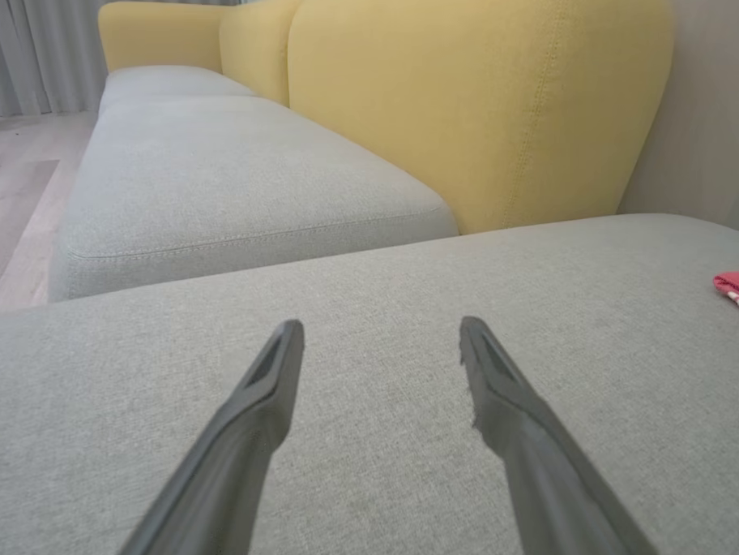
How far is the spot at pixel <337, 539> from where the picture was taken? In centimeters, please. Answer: 14.8 cm
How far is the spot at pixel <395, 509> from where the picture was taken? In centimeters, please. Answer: 15.8 cm
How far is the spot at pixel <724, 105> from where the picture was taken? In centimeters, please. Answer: 59.1 cm
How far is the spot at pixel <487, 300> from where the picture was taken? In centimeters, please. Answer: 29.8 cm
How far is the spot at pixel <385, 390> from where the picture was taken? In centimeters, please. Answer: 21.3 cm
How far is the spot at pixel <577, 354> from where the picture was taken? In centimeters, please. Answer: 24.4 cm
